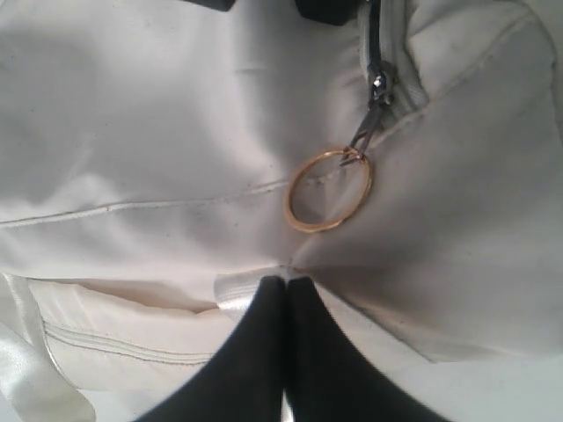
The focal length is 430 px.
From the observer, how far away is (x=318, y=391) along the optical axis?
67 millimetres

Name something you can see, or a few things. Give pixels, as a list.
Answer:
- gold ring [288, 200]

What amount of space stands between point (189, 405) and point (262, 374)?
14mm

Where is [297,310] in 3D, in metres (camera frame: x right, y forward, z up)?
(0.004, 0.095, -0.026)

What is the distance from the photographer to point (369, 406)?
0.06 meters

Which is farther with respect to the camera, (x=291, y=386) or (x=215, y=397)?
(x=291, y=386)

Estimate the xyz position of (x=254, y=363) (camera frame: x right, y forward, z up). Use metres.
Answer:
(-0.004, 0.075, -0.030)

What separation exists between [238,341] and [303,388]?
0.02 metres

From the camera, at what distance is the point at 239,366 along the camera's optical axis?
74 millimetres

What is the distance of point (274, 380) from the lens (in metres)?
0.07

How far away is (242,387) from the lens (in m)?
0.07

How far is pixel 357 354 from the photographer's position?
0.259ft

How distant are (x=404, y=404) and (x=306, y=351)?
0.02 m

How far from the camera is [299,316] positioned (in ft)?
0.30

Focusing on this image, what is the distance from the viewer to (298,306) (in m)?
0.10

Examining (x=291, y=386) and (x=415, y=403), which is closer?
(x=415, y=403)

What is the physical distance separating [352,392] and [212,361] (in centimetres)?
2.5
